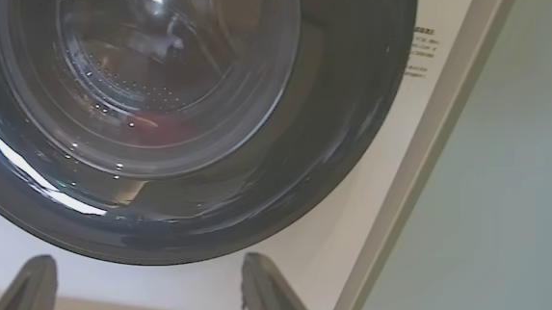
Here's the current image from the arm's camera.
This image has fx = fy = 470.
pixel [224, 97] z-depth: 51.8 cm
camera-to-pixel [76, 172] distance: 50.8 cm
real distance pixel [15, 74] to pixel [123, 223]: 20.1 cm
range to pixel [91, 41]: 48.4 cm
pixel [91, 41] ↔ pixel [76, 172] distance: 14.5 cm
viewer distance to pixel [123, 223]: 51.2 cm
